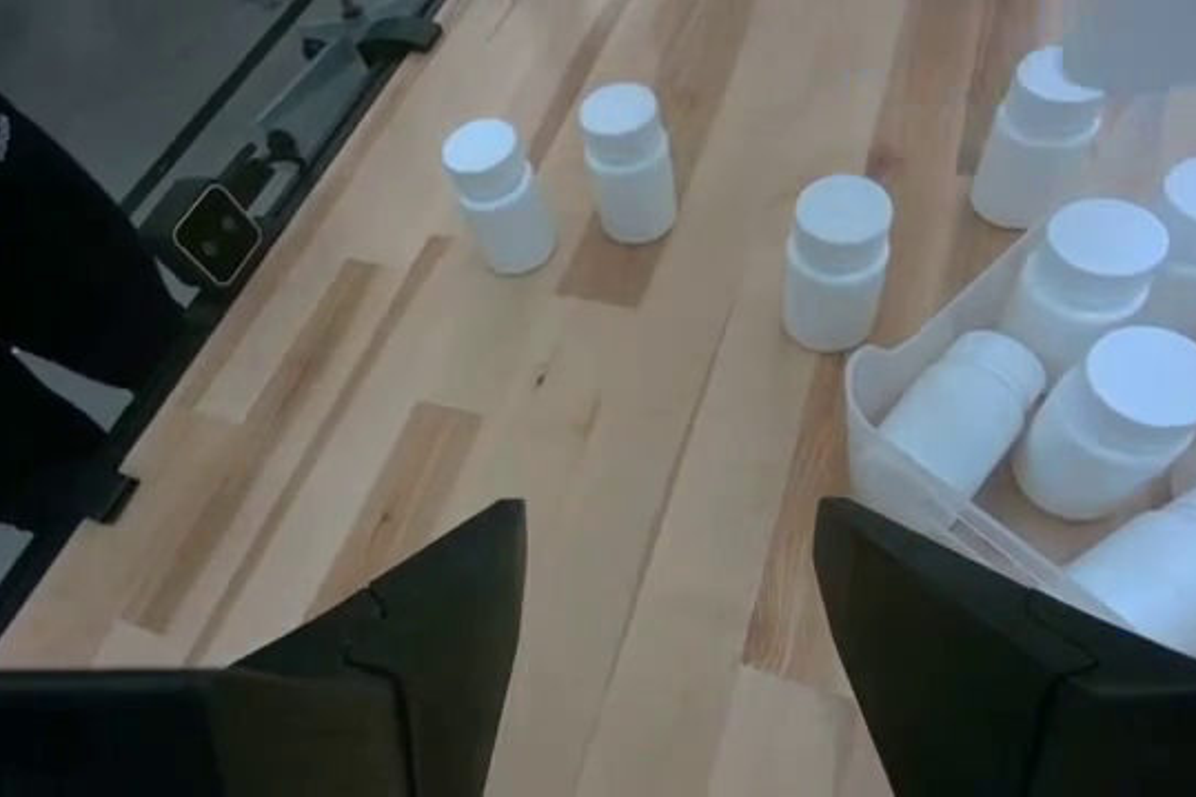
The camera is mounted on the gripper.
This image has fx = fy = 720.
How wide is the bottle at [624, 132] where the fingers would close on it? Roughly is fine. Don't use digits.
four centimetres

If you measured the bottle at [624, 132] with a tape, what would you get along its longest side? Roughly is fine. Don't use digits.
eight centimetres

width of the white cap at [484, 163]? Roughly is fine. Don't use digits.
three centimetres

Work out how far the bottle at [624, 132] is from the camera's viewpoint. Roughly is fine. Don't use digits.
thirty-two centimetres

